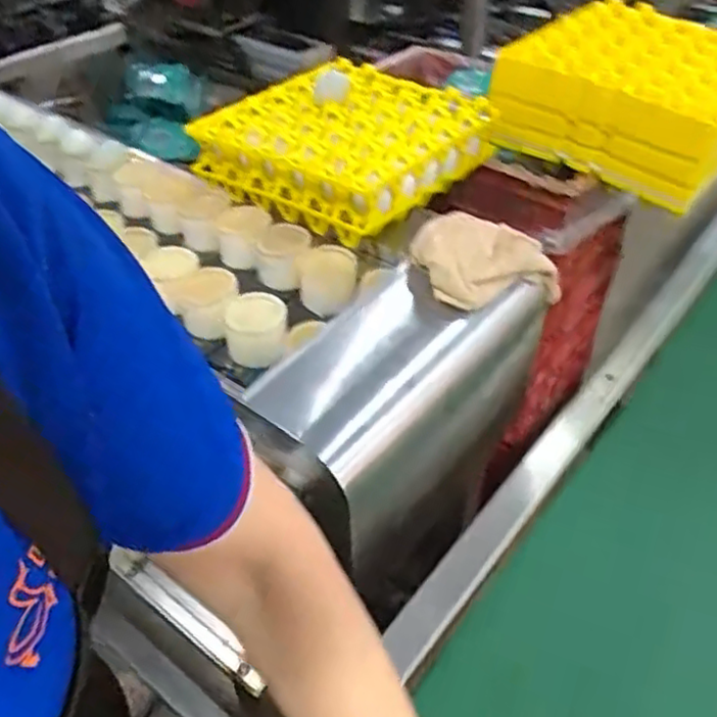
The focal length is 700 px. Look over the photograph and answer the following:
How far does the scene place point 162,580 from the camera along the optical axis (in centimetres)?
79.5

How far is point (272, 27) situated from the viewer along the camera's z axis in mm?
1866

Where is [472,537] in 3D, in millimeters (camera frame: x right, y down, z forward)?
(127, 200, 782)

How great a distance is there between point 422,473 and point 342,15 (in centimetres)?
184.6

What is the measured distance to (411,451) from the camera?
0.66 metres

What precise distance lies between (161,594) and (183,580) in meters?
0.43

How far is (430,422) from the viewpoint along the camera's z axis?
664 millimetres

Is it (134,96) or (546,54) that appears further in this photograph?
(134,96)

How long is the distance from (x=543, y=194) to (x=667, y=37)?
26.7 cm

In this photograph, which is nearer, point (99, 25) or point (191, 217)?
point (191, 217)

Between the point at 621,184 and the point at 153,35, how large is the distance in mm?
1684

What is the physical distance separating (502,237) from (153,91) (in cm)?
149.4

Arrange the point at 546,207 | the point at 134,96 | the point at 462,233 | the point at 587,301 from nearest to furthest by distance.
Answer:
1. the point at 462,233
2. the point at 546,207
3. the point at 587,301
4. the point at 134,96

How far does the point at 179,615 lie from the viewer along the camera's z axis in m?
0.78

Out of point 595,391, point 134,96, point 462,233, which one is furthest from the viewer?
point 134,96

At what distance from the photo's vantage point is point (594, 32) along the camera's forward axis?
95.5 cm

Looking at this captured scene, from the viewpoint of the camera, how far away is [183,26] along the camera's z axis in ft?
6.63

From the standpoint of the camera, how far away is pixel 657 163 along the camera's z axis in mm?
852

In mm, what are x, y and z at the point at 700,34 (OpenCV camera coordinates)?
(459, -436, 941)

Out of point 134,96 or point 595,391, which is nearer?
point 595,391

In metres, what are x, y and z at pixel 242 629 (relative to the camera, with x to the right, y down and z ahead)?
(-0.067, 0.156, 0.404)

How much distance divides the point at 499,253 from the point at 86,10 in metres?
1.35

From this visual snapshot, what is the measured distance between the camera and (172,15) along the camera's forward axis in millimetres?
2005
